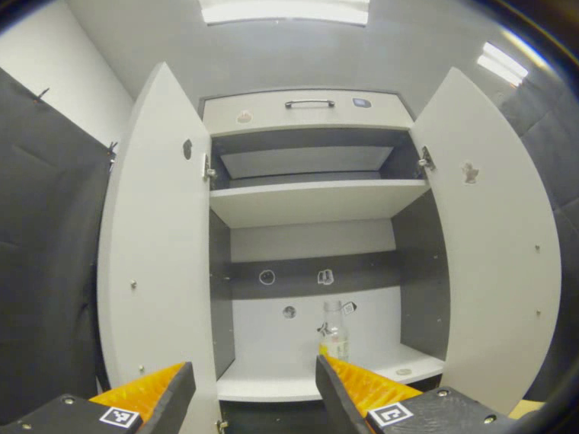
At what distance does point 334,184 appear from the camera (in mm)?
514

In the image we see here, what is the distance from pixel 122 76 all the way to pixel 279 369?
9.160ft

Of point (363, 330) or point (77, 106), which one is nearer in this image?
point (363, 330)

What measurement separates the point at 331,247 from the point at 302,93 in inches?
20.24

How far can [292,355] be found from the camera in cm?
60.7

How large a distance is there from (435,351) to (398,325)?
22.9 cm

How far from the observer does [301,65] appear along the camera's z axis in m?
1.60

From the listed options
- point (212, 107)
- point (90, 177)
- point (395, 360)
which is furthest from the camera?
point (90, 177)

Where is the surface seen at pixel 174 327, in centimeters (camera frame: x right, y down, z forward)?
(-14.8, 16.6, 26.5)

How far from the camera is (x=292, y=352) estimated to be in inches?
24.11

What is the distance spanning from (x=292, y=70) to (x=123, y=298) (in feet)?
6.89

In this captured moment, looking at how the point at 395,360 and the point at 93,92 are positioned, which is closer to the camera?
the point at 395,360

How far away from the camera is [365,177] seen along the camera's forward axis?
0.80 meters

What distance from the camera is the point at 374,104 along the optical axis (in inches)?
22.50

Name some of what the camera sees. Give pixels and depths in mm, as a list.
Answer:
- bottle [334,333]: 447 mm

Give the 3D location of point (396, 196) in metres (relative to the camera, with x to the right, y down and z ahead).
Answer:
(0.272, -0.062, 0.575)

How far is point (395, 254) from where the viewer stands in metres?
0.72

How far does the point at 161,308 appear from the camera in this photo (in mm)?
242
